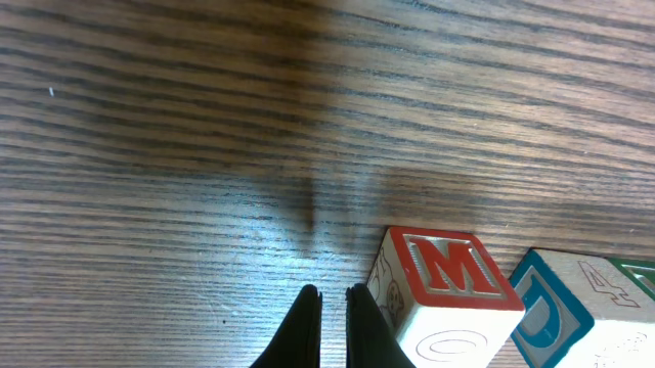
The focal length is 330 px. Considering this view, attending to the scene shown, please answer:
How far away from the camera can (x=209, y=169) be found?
3.41 inches

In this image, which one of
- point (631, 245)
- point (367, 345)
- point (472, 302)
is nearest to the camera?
point (367, 345)

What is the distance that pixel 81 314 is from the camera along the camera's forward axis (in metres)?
0.110

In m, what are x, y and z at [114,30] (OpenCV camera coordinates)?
(-0.045, -0.032, 0.068)

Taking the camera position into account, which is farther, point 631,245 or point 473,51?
point 631,245

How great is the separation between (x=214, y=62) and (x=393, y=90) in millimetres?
42

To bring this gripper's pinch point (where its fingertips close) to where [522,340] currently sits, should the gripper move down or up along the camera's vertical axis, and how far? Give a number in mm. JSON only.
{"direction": "down", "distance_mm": 18}

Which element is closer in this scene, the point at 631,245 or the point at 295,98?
the point at 295,98

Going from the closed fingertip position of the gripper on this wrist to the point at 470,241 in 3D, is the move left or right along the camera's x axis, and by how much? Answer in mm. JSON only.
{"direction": "right", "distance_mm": 45}

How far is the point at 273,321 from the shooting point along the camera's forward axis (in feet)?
0.395

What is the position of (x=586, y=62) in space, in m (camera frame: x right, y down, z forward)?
(0.063, -0.030, 0.081)

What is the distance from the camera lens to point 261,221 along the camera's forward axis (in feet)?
0.317

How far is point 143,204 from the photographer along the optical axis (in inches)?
3.56

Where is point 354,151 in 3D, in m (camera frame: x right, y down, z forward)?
(0.007, -0.009, 0.088)

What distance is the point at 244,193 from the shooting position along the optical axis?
0.091 m

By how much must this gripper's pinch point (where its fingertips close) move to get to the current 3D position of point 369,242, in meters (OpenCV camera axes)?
(0.014, -0.015, 0.009)

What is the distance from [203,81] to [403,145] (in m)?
0.052

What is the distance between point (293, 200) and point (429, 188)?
39 millimetres

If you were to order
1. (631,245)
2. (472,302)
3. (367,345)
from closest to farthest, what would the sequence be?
(367,345)
(472,302)
(631,245)

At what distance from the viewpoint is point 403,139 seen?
0.087m

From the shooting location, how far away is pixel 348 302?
8.8 centimetres

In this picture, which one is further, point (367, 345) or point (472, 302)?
point (472, 302)

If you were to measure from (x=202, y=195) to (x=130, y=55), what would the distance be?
0.037 meters

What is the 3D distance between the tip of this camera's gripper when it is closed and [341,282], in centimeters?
1.8

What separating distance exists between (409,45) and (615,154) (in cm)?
7.2

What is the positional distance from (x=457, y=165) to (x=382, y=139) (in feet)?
0.078

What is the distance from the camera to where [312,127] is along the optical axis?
0.083 m
